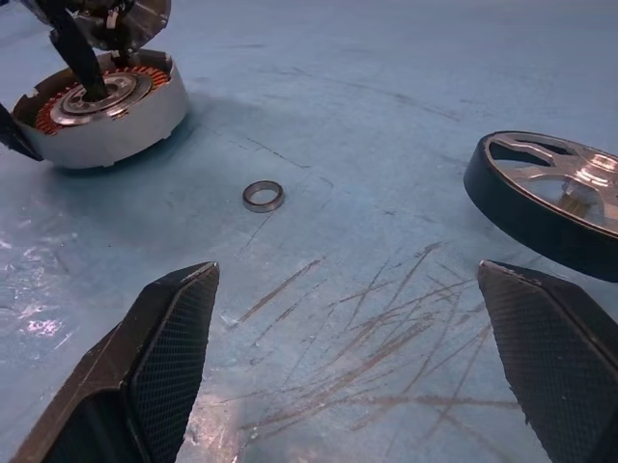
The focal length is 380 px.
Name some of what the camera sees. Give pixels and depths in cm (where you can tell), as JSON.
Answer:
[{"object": "rotor", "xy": [550, 198]}, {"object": "lid", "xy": [121, 19], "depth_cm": 21.0}]

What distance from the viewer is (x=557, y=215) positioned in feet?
0.399

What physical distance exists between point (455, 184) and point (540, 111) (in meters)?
0.090

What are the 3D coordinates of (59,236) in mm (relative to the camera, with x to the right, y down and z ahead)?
(-123, 1, 191)

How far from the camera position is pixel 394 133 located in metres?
0.227

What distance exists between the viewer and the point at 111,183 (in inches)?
8.52

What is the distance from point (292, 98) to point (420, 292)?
174mm

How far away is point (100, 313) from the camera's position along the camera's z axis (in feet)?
0.516

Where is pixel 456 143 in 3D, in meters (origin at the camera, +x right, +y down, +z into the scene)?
(0.086, -0.051, 0.215)

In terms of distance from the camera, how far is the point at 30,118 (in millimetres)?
229

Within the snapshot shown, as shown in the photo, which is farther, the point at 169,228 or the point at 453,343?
the point at 169,228

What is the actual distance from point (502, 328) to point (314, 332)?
6.8cm

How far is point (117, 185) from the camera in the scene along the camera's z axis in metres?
0.214

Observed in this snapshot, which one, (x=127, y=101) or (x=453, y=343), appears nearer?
(x=453, y=343)

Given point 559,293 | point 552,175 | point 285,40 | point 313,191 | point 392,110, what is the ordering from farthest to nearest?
point 285,40 > point 392,110 > point 313,191 > point 552,175 > point 559,293

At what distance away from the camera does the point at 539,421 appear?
77mm

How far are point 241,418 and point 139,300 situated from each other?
0.226 feet

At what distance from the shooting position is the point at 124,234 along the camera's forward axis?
18.6 cm
